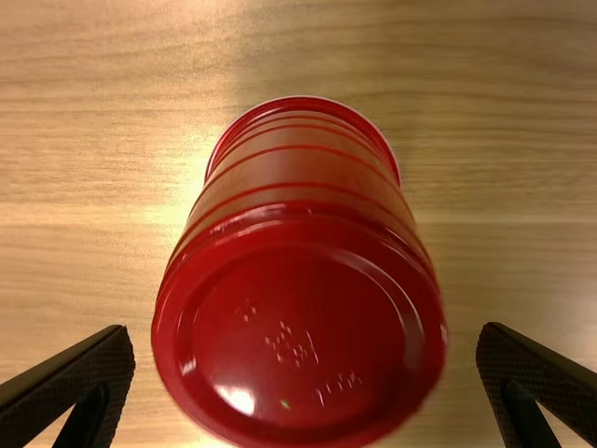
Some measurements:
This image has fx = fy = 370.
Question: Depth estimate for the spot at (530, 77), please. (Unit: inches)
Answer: approx. 6.3 inches

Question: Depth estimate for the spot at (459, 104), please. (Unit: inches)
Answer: approx. 6.4 inches

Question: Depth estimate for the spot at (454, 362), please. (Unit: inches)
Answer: approx. 8.5 inches

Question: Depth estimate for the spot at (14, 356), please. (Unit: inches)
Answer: approx. 8.4 inches

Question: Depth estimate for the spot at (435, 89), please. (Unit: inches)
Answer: approx. 6.3 inches

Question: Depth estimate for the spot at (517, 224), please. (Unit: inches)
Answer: approx. 7.3 inches

